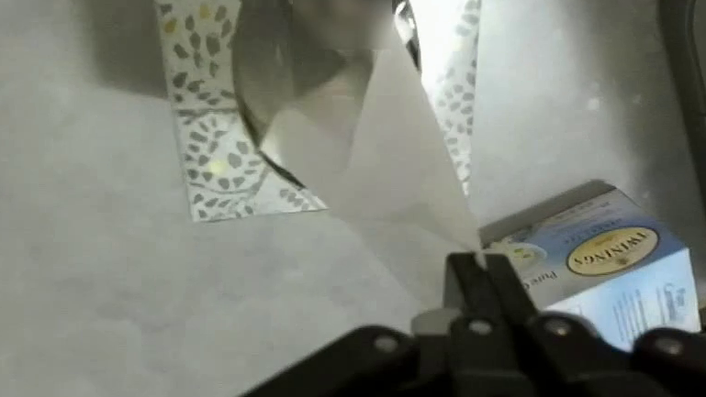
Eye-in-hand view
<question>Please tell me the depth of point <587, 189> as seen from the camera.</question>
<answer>about 435 millimeters</answer>
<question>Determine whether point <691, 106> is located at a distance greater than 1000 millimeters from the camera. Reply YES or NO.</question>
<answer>NO</answer>
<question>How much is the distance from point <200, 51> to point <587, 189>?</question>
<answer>about 293 millimeters</answer>
